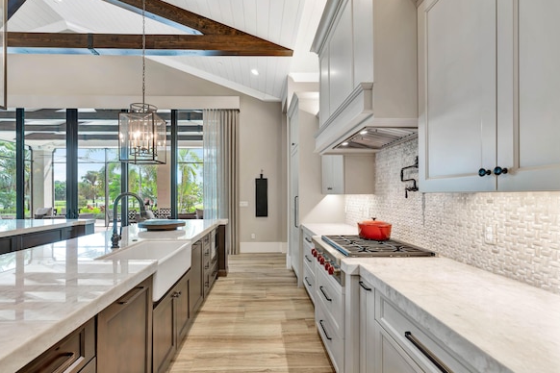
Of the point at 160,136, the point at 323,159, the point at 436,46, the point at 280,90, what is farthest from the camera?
the point at 280,90

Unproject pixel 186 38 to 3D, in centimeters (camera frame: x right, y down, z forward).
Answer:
(-149, -234, 477)

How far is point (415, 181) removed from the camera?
212 cm

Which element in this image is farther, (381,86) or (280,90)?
(280,90)

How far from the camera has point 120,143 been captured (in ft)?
9.89

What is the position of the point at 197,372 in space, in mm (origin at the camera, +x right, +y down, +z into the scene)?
(-600, 1357, 2131)

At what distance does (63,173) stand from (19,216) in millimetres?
1290

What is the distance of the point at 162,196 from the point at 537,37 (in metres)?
6.66

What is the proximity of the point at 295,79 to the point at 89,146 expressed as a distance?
4.73 m

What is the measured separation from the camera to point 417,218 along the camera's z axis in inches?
83.2

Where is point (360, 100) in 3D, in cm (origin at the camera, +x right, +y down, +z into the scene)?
(44, -47, 167)

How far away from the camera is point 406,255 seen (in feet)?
5.73

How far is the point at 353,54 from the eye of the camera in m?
1.92

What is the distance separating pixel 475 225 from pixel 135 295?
1.74 metres

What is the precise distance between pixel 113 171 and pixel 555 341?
23.9 feet

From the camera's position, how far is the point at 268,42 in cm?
451

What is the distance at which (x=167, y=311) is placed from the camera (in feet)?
6.57

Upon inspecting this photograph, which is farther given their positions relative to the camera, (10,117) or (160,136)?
(10,117)

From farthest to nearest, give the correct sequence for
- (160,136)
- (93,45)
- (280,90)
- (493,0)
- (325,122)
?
(280,90)
(93,45)
(160,136)
(325,122)
(493,0)

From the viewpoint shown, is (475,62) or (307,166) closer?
(475,62)

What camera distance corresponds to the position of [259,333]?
273 centimetres

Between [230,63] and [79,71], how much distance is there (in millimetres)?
3704

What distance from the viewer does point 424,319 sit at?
3.14ft
